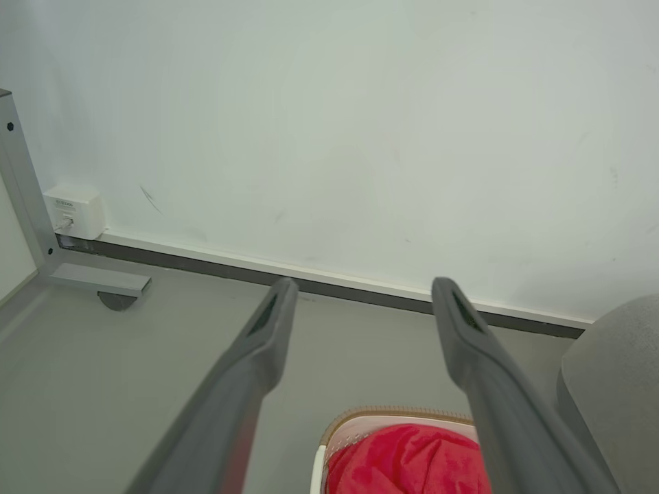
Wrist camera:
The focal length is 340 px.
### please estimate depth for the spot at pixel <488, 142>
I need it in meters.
Around 0.603 m

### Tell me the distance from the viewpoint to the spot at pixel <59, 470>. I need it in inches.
Around 18.0 in

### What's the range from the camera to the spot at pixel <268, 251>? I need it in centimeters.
Around 78.1 cm

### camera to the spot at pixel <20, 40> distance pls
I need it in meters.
Around 0.587 m

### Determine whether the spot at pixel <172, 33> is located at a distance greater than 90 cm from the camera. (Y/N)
N

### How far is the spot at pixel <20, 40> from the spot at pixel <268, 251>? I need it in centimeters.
Around 56.1 cm

